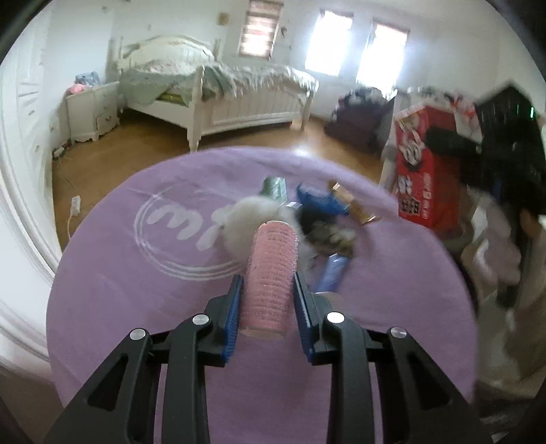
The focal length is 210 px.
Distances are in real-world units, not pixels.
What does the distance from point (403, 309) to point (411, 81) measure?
337.6 centimetres

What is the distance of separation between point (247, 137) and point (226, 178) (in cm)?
193.8

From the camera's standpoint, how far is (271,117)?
83.35 inches

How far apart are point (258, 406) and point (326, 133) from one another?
306.2 centimetres

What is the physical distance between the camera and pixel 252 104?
179.5cm

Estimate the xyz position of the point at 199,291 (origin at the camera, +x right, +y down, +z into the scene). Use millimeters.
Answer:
(-57, 51, 162)

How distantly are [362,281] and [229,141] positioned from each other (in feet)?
6.365

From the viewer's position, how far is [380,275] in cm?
21.6

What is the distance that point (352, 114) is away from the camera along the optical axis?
2361 mm

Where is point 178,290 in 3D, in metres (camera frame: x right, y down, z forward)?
(-0.074, 0.050, 0.157)

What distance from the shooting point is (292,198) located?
0.947ft

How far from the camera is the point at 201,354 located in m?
0.062

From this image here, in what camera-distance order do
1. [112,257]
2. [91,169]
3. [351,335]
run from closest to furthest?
[351,335] < [112,257] < [91,169]

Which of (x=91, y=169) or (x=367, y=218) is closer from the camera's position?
(x=367, y=218)

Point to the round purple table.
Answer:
(137, 324)

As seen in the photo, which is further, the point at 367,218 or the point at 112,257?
the point at 367,218

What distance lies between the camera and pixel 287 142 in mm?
2114

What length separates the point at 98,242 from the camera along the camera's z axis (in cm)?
16.4
